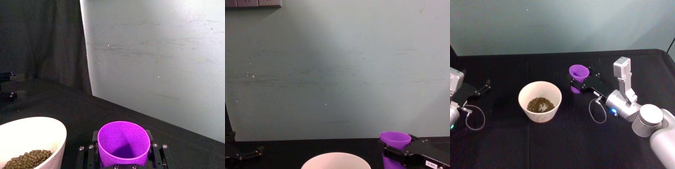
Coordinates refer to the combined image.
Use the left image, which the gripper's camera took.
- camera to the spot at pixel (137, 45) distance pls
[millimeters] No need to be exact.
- approx. 687 millimeters
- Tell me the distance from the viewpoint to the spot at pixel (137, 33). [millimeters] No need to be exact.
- approx. 677 millimeters
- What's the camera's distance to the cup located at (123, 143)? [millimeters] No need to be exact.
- approx. 162 millimeters
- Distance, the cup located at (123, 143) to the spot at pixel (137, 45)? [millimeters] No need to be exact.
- approx. 599 millimeters
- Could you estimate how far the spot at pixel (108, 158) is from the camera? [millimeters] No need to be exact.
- approx. 120 millimeters
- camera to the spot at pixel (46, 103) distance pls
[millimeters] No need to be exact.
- approx. 494 millimeters
